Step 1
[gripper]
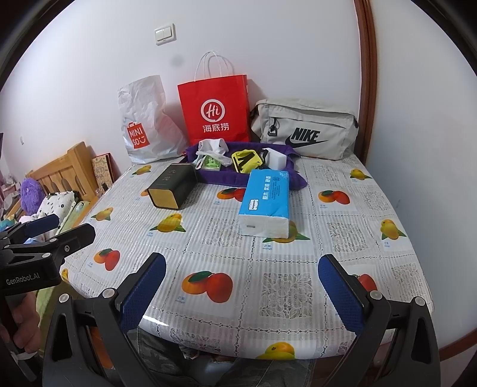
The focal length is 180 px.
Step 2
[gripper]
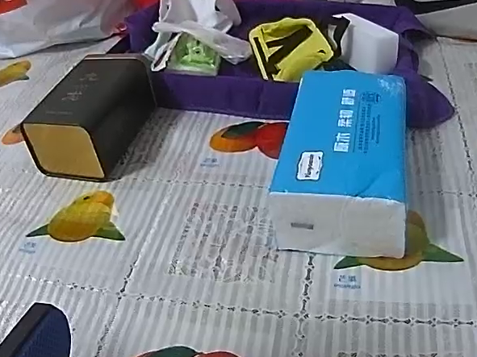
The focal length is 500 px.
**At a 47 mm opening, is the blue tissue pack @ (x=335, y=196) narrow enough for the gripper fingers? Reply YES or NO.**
NO

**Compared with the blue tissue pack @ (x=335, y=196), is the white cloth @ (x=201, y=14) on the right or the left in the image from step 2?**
left

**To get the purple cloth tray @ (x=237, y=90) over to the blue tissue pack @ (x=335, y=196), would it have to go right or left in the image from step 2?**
right

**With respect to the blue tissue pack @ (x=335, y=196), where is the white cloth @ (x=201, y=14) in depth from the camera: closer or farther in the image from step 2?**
farther

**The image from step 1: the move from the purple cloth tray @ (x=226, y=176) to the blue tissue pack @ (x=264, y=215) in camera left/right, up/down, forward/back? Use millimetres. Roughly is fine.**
79 to the right, then 89 down, then 163 back

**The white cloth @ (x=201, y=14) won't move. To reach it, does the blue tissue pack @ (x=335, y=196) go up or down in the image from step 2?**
up

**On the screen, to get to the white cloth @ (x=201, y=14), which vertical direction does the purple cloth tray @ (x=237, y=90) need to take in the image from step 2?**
up

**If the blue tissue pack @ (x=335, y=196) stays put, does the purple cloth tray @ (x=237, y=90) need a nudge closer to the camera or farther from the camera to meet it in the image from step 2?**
closer

